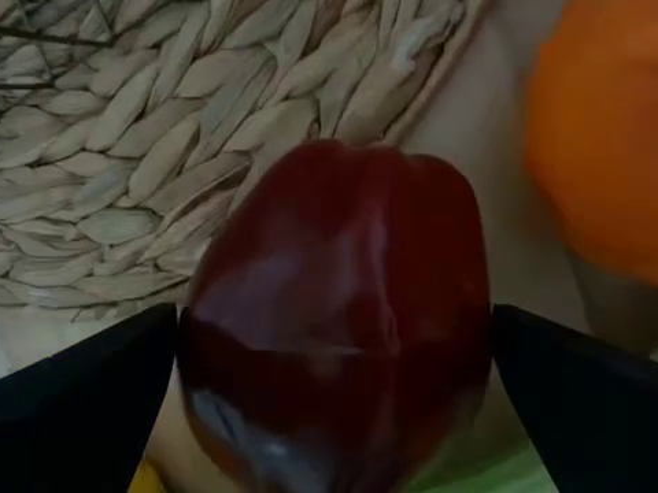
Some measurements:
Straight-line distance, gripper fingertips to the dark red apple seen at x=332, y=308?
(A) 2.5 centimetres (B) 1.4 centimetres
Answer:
(A) 2.5 centimetres
